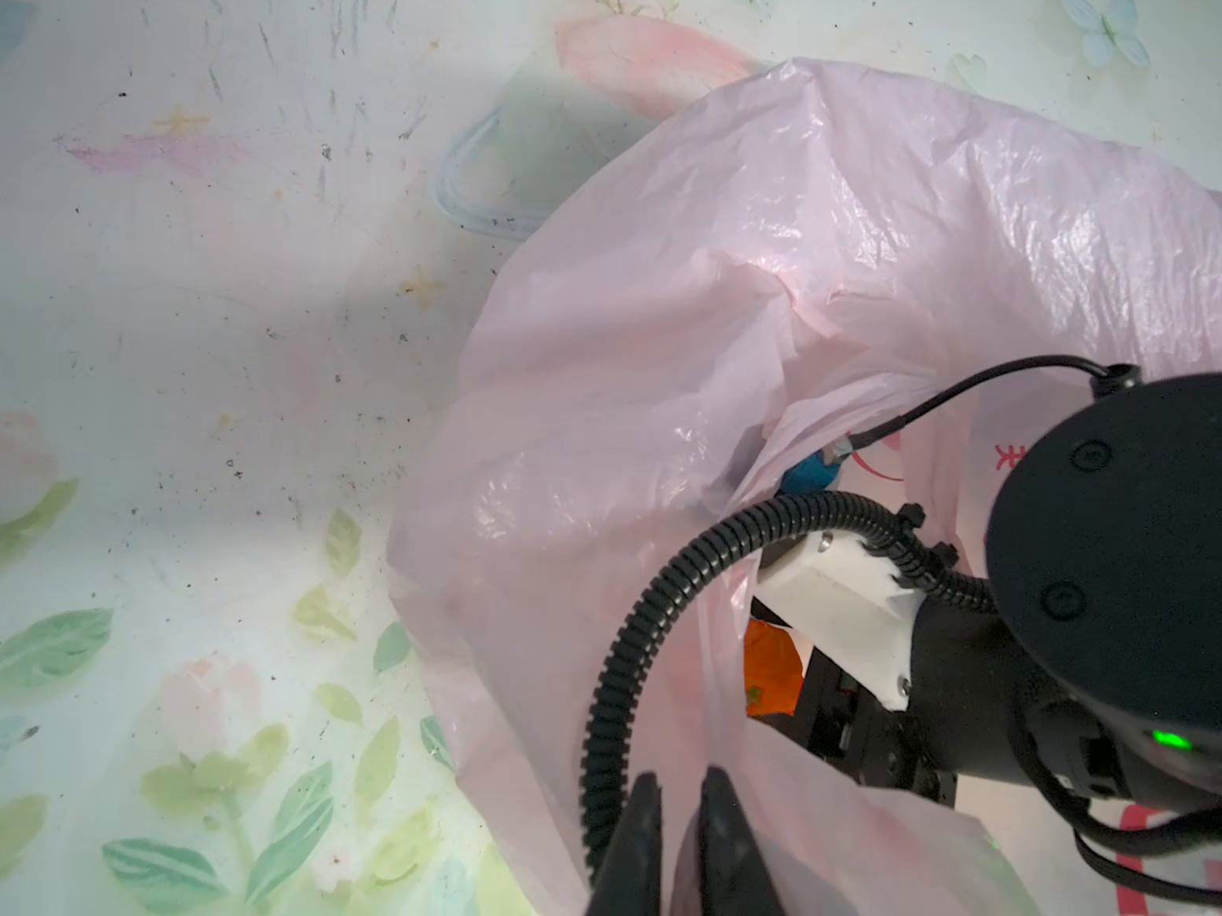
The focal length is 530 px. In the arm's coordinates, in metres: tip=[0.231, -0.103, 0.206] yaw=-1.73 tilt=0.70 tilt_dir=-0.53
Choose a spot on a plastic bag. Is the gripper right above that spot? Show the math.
Plastic bag: pixel (857, 234)
Spot straight below the gripper: (563, 660)
Error right in the image ≈ 0.091 m
Error up in the image ≈ 0.158 m
Image right, in the arm's axes = (cos(yaw), sin(yaw)) = (cos(-1.73), sin(-1.73)) = (-0.159, -0.987)
Image up, in the arm's axes = (-sin(yaw), cos(yaw)) = (0.987, -0.159)
Move = error right × image right + error up × image up = 0.091 × (-0.159, -0.987) + 0.158 × (0.987, -0.159) = (0.141, -0.115) m
Goal = tip + move = (0.231, -0.103) + (0.141, -0.115) = (0.372, -0.218) m
Distance to move = √(0.141² + (-0.115)²) = 0.182 m
Lined up (within 0.02 m)? 0.182 ≥ 0.02, so no
